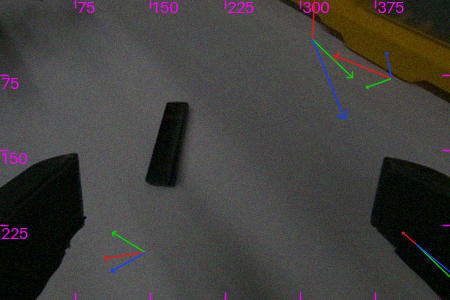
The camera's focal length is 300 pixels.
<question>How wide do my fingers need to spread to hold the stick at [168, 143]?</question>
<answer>1.7 cm</answer>
